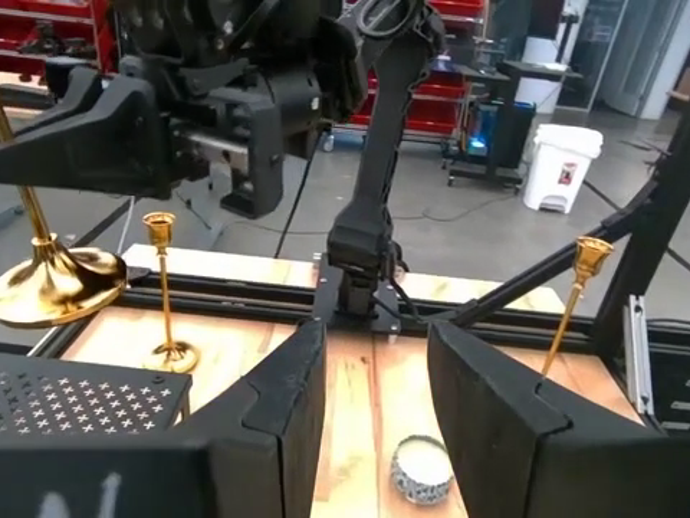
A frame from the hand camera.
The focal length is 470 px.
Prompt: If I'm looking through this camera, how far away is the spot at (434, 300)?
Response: 0.761 m.

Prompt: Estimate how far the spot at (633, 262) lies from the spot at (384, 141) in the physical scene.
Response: 0.364 m.

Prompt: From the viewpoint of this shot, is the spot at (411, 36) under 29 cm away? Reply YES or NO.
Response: NO.

